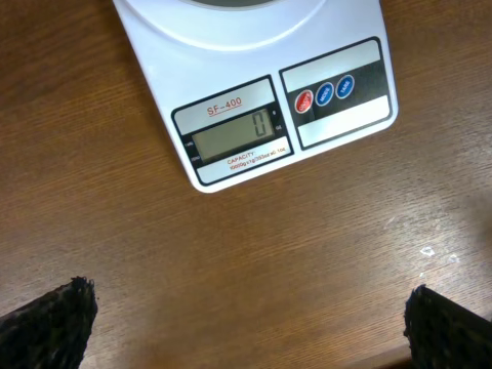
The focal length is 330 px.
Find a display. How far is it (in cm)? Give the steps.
Pixel: (246, 129)
Edge pixels: (197, 149), (270, 121)
Apparent size = √((270 - 197)² + (149 - 121)²) = 78 px
True size ≈ 5.2 cm
Depth = focal length · true size / apparent size = 330 · 5.2 / 78 = 22.0 cm
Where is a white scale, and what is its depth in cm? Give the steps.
Pixel: (269, 70)
Edge pixels: (154, 99), (381, 16)
Apparent size = √((381 - 154)² + (99 - 16)²) = 242 px
True size ≈ 15.2 cm
Depth = focal length · true size / apparent size = 330 · 15.2 / 242 = 20.7 cm
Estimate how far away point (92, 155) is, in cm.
23.4
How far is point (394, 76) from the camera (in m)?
0.242
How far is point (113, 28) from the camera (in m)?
0.216
